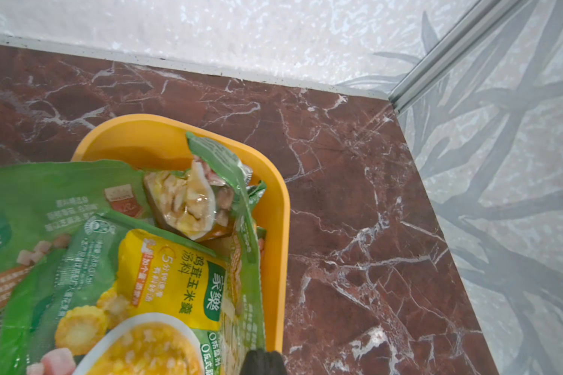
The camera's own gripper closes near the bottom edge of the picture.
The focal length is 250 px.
Prompt: how far is the long green packet seen at x=0, y=217 off the gripper centerline, left or right?
[1] 5.4 inches left
[2] 5.4 inches right
Response: 1

Prompt: In the wrist camera image, does the gripper need to move up or down to point straight at the long green packet seen at x=0, y=217?
[1] down
[2] up
Response: 2

Prompt: Robot: what's my move to the shallow yellow plastic tub seen at x=143, y=140 in my own frame, on all axes?
[1] 4.0 inches right / 1.8 inches up / 6.0 inches forward
[2] 4.0 inches right / 1.8 inches down / 6.0 inches forward
[3] 4.0 inches left / 1.8 inches up / 6.0 inches forward
[4] 4.0 inches left / 1.8 inches down / 6.0 inches forward
Response: 3

Prompt: Along the approach direction, how far must the gripper still advance to reach the long green packet seen at x=0, y=217?
[1] 0.3 inches
[2] 1.1 inches
[3] 0.5 inches
[4] 2.1 inches
Response: 4

